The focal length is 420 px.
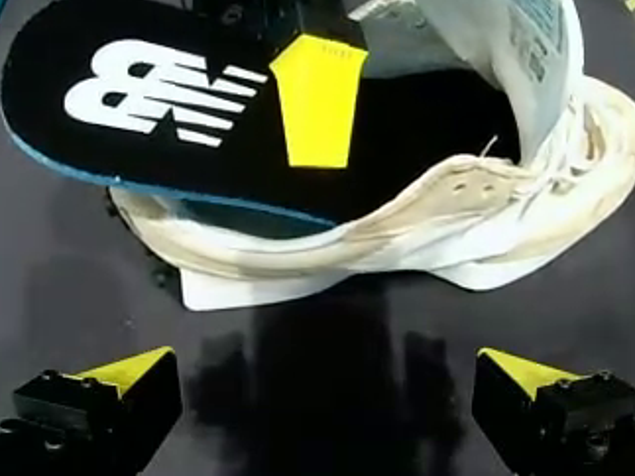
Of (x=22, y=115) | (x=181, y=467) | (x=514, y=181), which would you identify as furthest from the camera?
(x=181, y=467)

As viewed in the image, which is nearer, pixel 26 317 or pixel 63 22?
pixel 63 22

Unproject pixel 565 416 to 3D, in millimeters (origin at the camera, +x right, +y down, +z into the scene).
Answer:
(48, 37, 66)

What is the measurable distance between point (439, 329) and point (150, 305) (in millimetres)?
157

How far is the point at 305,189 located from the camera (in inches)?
4.92

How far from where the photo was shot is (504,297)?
0.707ft

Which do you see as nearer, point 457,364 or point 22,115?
point 22,115

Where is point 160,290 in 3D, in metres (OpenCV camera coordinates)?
(-0.087, 0.030, 0.218)

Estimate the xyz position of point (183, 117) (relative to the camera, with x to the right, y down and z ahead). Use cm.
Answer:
(-3.7, -3.3, 10.7)

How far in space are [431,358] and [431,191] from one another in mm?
118

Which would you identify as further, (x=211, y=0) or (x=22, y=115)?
(x=211, y=0)

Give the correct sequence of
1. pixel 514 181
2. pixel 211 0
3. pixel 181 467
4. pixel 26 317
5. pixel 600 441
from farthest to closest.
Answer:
pixel 26 317 > pixel 181 467 > pixel 211 0 > pixel 514 181 > pixel 600 441

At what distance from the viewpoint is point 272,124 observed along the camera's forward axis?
122 millimetres

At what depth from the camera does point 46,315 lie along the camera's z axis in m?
0.213

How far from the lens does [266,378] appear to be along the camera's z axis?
0.677 ft

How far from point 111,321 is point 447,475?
20.2cm

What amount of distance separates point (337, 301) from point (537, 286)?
0.383ft

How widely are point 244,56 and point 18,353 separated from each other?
0.229m

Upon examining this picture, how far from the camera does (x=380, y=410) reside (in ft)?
0.660

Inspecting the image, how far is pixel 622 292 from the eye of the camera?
0.213m

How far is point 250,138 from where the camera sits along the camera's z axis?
11.8 cm

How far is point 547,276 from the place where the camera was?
0.218 meters

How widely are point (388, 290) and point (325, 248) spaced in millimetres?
90
